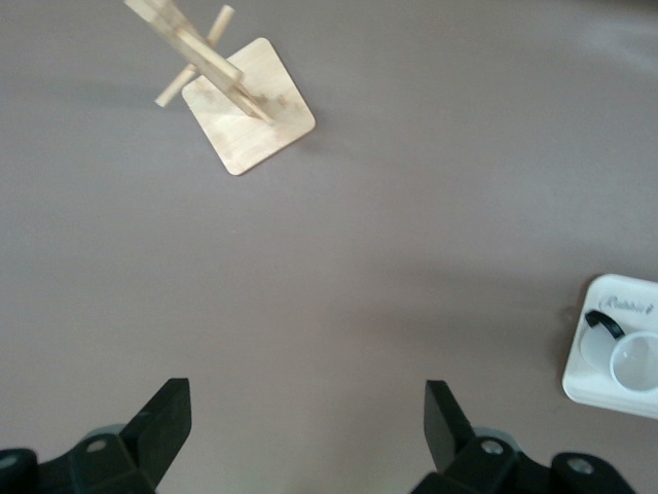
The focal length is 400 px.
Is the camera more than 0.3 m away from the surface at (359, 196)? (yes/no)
Yes

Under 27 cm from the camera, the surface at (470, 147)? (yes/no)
No

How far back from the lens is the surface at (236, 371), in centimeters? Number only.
68.6

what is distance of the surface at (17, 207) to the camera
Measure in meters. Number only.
0.664

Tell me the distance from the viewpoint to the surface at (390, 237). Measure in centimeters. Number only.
65.4

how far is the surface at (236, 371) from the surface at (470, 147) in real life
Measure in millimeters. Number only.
537

